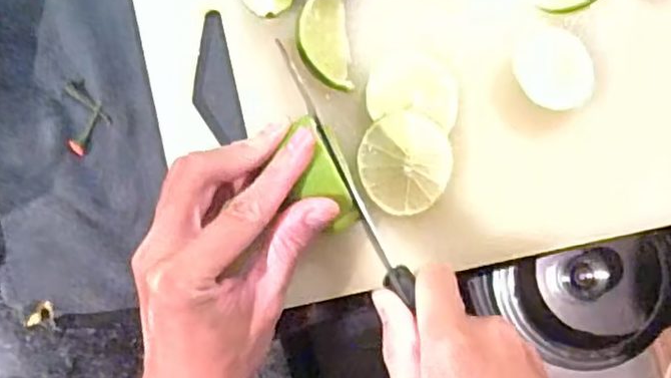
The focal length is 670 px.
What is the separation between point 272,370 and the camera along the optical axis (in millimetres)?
708

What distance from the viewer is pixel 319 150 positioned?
0.316 m

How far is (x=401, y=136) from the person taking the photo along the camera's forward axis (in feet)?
1.150

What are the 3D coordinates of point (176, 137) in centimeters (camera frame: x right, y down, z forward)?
(-8.6, -2.8, 36.6)

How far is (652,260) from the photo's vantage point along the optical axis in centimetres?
87.9

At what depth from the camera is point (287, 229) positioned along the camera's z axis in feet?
1.037

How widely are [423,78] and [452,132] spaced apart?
3.3 cm

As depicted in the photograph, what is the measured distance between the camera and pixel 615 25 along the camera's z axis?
0.362m

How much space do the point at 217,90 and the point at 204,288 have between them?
0.120 metres

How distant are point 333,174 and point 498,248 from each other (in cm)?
10.9

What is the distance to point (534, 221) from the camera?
36.7 centimetres

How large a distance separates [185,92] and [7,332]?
16.5 centimetres

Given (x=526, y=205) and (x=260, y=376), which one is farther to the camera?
(x=260, y=376)

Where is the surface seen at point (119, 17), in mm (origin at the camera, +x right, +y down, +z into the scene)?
(-117, -93, 371)

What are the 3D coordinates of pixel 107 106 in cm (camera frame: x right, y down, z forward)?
(-12.4, -4.5, 36.9)

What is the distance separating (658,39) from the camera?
36.3 centimetres

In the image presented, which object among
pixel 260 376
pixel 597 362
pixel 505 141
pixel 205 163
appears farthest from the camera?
pixel 597 362

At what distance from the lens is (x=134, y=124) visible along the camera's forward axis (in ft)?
1.216

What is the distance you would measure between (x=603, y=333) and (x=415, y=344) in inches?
26.48

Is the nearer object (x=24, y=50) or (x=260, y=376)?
(x=24, y=50)

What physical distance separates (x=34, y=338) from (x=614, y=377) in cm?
100.0

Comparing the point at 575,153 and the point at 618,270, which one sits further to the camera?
the point at 618,270

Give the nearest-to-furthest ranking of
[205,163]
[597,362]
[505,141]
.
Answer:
[205,163] → [505,141] → [597,362]
